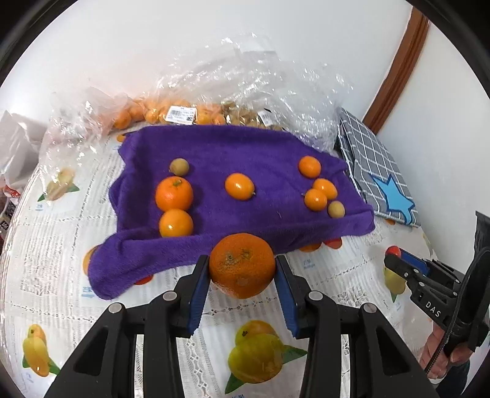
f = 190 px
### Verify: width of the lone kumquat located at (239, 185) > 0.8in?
yes

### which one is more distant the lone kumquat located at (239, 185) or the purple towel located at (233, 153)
the purple towel

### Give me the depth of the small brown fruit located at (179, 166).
0.230m

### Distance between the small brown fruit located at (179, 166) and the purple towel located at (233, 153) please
0.105m

